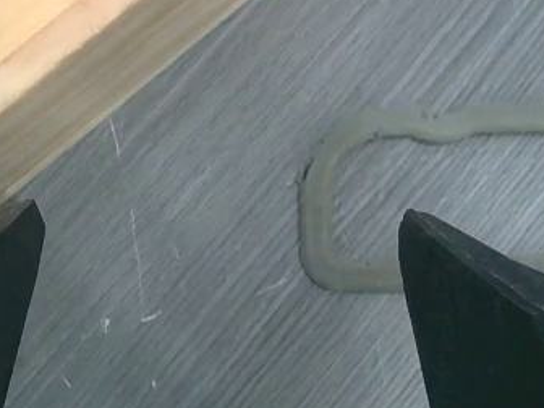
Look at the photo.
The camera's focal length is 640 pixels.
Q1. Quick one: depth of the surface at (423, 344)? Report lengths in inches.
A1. 5.4 in

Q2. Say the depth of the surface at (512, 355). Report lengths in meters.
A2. 0.097 m

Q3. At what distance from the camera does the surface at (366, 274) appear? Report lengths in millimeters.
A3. 238 mm

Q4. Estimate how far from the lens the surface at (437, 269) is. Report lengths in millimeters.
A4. 128 mm

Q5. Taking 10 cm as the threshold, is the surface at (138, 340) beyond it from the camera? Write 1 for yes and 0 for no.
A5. 1

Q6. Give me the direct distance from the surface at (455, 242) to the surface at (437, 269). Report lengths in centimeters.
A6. 0.8 cm

